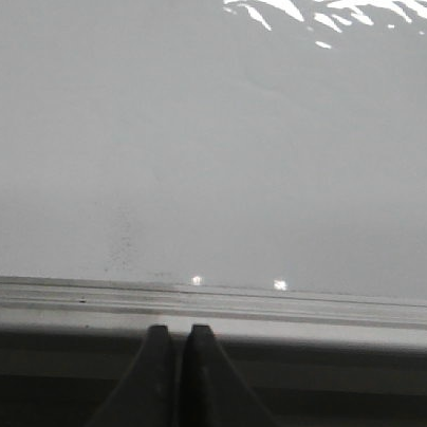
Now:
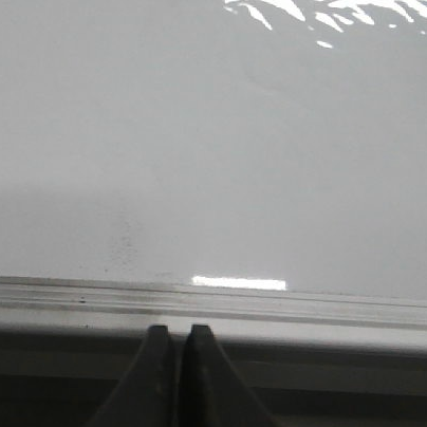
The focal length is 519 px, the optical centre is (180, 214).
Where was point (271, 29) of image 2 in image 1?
[270, 29]
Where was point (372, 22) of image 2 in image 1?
[371, 23]
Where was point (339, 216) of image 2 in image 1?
[339, 215]
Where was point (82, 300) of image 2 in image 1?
[82, 300]
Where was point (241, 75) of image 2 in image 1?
[240, 75]
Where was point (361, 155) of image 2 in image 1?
[361, 155]
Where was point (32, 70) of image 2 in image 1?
[32, 71]
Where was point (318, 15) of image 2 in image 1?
[317, 15]
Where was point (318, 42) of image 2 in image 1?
[317, 43]
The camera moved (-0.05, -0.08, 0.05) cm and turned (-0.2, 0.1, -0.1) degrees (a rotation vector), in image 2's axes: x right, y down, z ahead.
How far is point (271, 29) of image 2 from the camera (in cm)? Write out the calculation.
Match in image 1: (270, 29)
Lens distortion: small
With the camera's turn undone = (270, 29) rotated by (0.2, -0.1, 0.1) degrees = (270, 27)
Shift in y = 27 - 29 = -2 px, too small to triangulate
Depth by eye ~ 20.8 cm
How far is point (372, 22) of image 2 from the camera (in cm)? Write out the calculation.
Match in image 1: (371, 23)
Lens distortion: small
With the camera's turn undone = (371, 23) rotated by (0.2, -0.1, 0.1) degrees = (371, 21)
Shift in x = 371 - 372 = -1 px, too small to triangulate
Depth by eye ~ 21.2 cm
